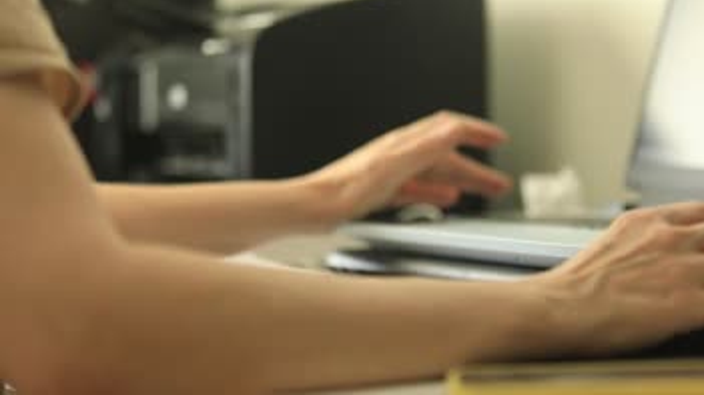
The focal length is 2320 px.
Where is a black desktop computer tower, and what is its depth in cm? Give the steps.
Location: (255, 71)
Edge pixels: (71, 55), (484, 75)
Size in the image = √((484 − 71)² + (75 − 55)²) = 413 px
Real size ≈ 40.1 cm
Distance from the camera = focal length × real size / size in the image = 2320 × 40.1 / 413 = 225.3 cm
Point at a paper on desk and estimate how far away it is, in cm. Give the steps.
Location: (552, 193)
Edge pixels: (522, 193), (582, 193)
Size in the image = 582 − 522 = 60 px
Real size ≈ 5.4 cm
Distance from the camera = focal length × real size / size in the image = 2320 × 5.4 / 60 = 208.8 cm
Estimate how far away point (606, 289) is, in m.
1.404
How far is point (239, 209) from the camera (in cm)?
187.5
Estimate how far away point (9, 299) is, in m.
1.333
